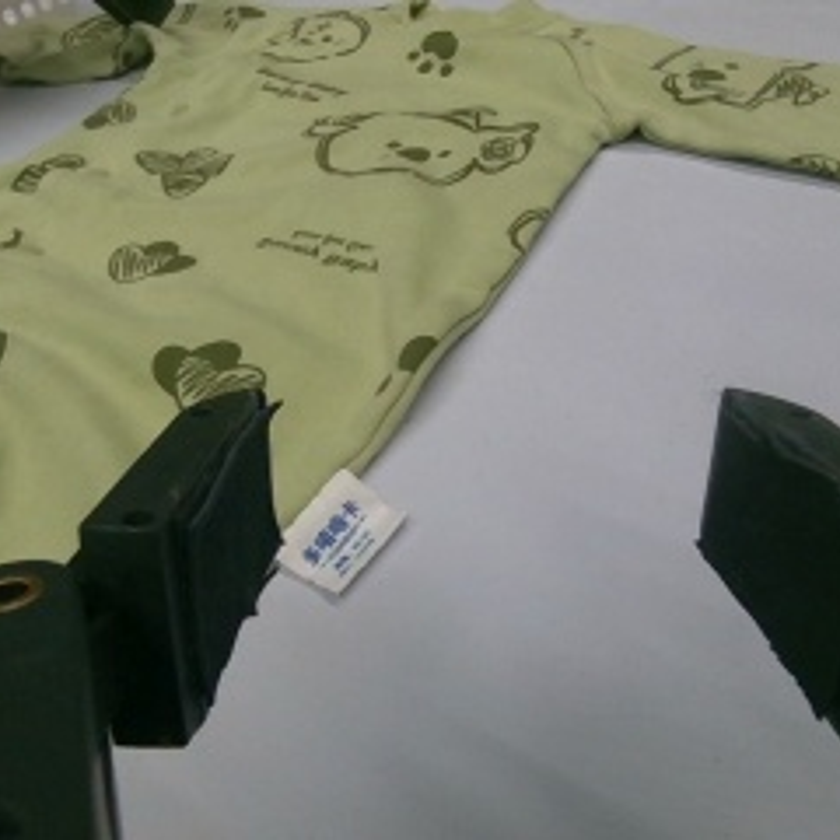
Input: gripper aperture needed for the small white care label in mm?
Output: 25
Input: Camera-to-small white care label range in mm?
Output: 169
